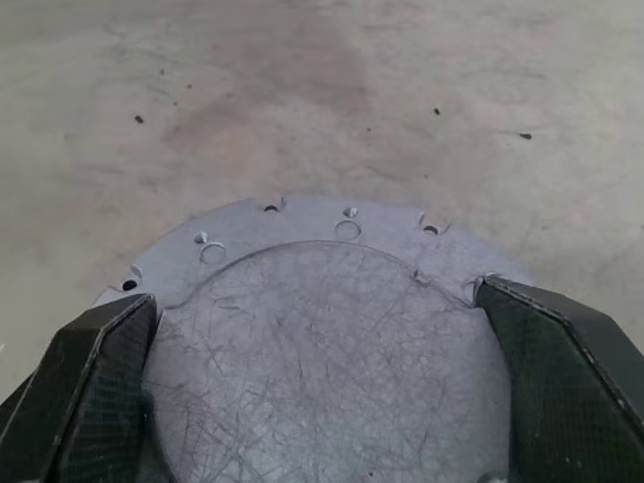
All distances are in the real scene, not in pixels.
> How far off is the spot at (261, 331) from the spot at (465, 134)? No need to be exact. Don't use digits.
One hundred twelve millimetres.
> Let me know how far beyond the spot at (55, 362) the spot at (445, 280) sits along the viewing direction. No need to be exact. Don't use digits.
Thirty-seven millimetres.
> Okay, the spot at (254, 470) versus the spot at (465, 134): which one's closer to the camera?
The spot at (254, 470).
